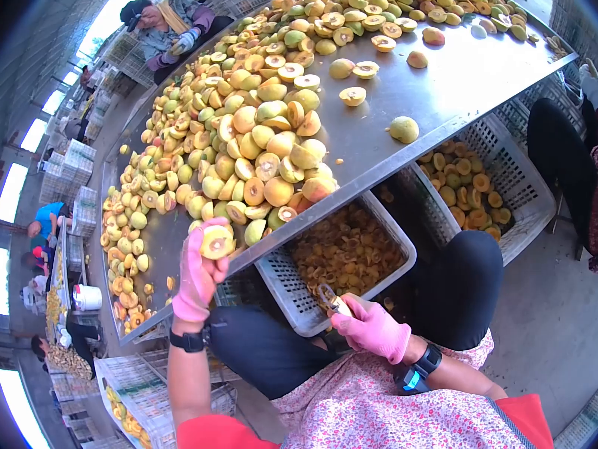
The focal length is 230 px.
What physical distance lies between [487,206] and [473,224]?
119 mm

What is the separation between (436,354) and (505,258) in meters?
0.334

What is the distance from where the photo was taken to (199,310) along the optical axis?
32.1 centimetres

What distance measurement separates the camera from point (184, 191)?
591 millimetres

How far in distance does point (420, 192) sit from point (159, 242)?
84.5 centimetres

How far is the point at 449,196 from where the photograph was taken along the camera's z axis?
2.082 ft

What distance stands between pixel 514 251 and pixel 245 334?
66.7 centimetres

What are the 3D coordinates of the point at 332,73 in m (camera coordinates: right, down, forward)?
(0.084, -0.396, 0.506)

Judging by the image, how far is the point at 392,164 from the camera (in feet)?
1.193

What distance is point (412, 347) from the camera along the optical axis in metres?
0.281

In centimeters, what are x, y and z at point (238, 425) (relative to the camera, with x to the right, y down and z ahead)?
(-9.6, 29.7, 23.7)

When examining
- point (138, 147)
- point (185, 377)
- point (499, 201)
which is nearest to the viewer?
point (185, 377)

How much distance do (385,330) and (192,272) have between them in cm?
30.0

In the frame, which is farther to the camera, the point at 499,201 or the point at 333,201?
the point at 499,201

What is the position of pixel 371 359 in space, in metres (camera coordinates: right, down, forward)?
(0.131, 0.246, 0.353)

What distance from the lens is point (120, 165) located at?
3.213 feet

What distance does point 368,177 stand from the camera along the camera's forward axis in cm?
37.8

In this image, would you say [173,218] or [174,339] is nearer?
[174,339]

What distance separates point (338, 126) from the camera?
48.7cm

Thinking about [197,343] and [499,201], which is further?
[499,201]

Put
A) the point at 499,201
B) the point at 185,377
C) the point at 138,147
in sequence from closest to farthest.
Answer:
the point at 185,377 → the point at 499,201 → the point at 138,147

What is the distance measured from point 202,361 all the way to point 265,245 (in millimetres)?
246

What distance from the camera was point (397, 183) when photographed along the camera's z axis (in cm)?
73.6
